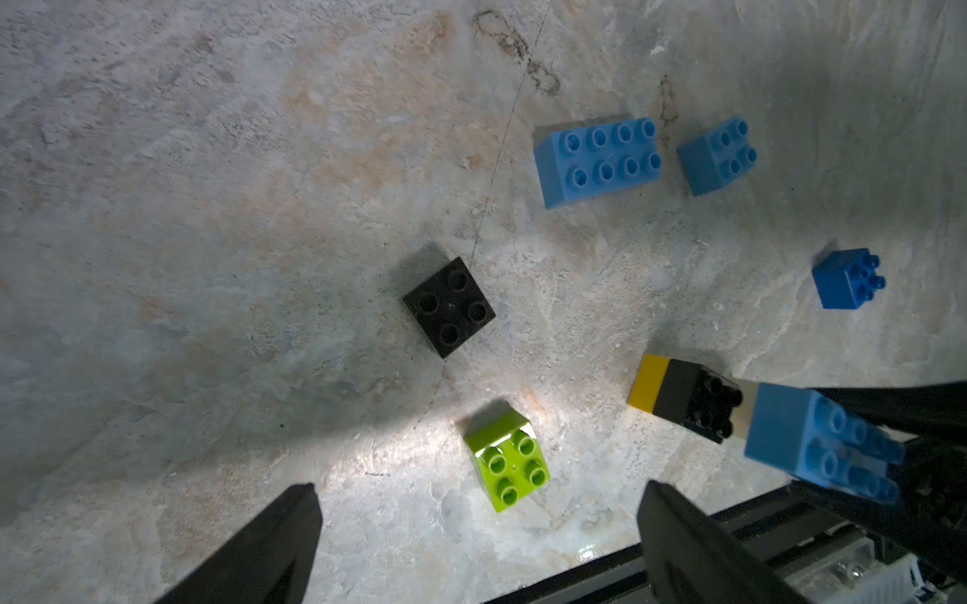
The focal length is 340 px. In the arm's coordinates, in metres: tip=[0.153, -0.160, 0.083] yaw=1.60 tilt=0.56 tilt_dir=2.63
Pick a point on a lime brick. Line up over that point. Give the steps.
Lime brick: at (511, 466)
Going straight down, the gripper lands at: (430, 416)
Gap right in the image ≈ 0.036 m
Gap up in the image ≈ -0.021 m
Image right, in the arm's axes = (cos(yaw), sin(yaw)) = (cos(1.60), sin(1.60)) = (-0.029, 1.000)
Image up, in the arm's axes = (-sin(yaw), cos(yaw)) = (-1.000, -0.029)
Move = gap right × image right + gap up × image up = 0.036 × (-0.029, 1.000) + (-0.021) × (-1.000, -0.029) = (0.020, 0.037) m
New position = tip + move = (0.153, -0.160) + (0.020, 0.037) = (0.173, -0.123) m
Length of the move = √(0.020² + 0.037²) = 0.042 m
Lined up already (within 0.02 m)? 0.042 ≥ 0.02, so no
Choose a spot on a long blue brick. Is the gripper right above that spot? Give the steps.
Long blue brick: at (596, 160)
Going straight down, the gripper lands at: (430, 416)
Gap right in the image ≈ 0.084 m
Gap up in the image ≈ 0.122 m
Image right, in the arm's axes = (cos(yaw), sin(yaw)) = (cos(1.60), sin(1.60)) = (-0.029, 1.000)
Image up, in the arm's axes = (-sin(yaw), cos(yaw)) = (-1.000, -0.029)
Move = gap right × image right + gap up × image up = 0.084 × (-0.029, 1.000) + 0.122 × (-1.000, -0.029) = (-0.124, 0.080) m
New position = tip + move = (0.153, -0.160) + (-0.124, 0.080) = (0.029, -0.080) m
Length of the move = √((-0.124)² + 0.080²) = 0.148 m
Lined up (within 0.02 m)? 0.148 ≥ 0.02, so no
